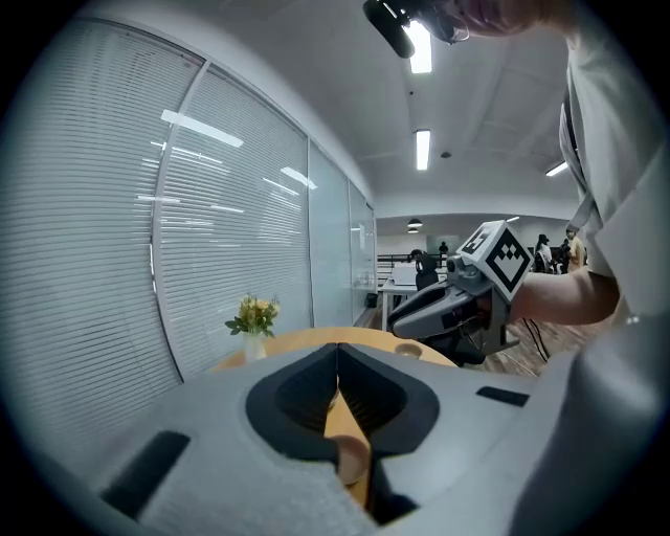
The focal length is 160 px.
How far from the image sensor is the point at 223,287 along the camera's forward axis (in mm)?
704

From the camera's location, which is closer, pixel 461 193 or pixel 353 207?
pixel 353 207

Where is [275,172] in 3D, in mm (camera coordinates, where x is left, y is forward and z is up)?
(414, 995, 686)

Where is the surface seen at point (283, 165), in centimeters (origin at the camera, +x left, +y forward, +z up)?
(38.5, 105.5, 77.9)

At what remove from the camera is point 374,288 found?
391.7 centimetres

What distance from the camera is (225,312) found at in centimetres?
70.7

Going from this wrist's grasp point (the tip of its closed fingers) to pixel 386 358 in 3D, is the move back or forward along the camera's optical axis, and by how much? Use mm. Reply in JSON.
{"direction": "back", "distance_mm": 27}

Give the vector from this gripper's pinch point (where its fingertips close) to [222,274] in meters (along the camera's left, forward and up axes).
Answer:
(0.569, 0.591, 0.017)

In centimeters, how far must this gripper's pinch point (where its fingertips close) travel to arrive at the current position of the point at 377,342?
73.7

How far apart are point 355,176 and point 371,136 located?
1010mm

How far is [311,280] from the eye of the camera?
1.43 m

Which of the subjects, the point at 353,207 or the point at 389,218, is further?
the point at 389,218

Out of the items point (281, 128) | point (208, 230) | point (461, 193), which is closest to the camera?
point (208, 230)

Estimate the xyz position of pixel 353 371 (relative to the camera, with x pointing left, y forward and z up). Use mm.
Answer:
(-12, 87, -64)

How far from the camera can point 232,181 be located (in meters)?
0.71

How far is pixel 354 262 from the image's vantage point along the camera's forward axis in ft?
8.36

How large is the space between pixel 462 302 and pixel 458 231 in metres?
5.91

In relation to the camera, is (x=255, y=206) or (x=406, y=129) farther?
(x=406, y=129)

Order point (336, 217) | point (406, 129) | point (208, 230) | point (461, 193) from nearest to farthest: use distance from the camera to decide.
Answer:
point (208, 230) < point (336, 217) < point (406, 129) < point (461, 193)

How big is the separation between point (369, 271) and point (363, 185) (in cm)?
185.6

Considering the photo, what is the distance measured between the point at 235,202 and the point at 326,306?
130.3 cm

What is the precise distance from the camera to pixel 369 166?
11.136 feet

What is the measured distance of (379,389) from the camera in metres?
0.06

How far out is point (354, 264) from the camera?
2.55m

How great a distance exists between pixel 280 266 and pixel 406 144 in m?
3.57

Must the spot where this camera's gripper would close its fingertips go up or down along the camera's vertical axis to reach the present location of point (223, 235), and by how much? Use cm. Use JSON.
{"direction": "up", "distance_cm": 21.9}

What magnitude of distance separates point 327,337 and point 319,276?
811 mm
